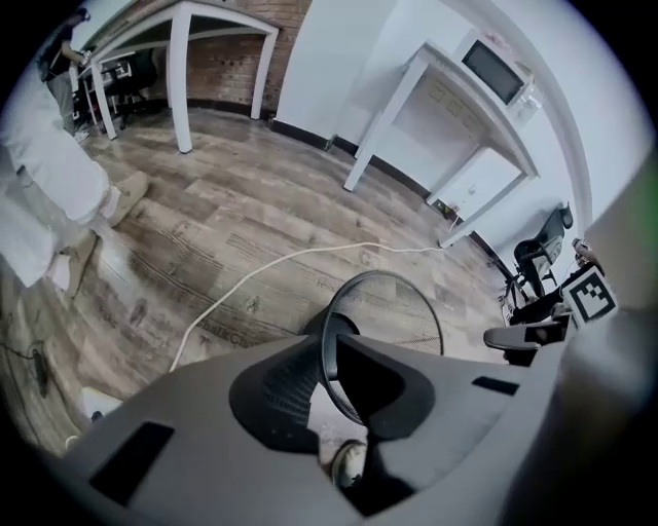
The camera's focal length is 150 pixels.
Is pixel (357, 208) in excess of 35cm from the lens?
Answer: Yes.
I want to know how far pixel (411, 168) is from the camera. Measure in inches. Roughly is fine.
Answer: It's 42in away.
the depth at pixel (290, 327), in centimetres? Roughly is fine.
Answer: Looks like 41cm.
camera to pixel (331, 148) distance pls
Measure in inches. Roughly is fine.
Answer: The camera is 41in from pixel (331, 148).
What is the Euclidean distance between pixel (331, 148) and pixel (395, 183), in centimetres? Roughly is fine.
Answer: Looks like 59cm.
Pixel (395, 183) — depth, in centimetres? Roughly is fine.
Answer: Looks like 115cm.
